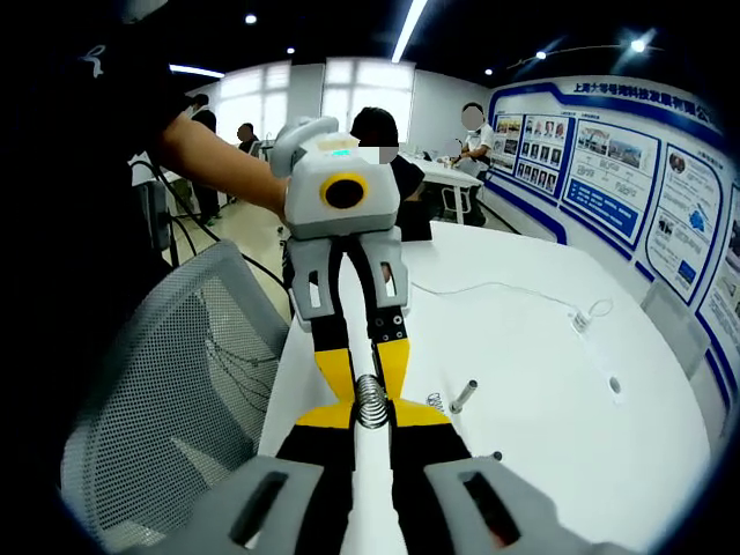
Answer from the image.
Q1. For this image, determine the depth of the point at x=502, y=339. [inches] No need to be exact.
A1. 14 inches

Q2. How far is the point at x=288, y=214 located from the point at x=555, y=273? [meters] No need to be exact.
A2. 0.76 meters

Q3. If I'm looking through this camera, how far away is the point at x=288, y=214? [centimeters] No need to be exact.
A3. 15 centimeters

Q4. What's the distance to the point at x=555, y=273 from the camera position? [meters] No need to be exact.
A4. 0.60 meters

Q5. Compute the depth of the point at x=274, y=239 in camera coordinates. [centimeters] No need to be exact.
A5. 233 centimeters

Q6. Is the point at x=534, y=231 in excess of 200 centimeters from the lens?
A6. yes

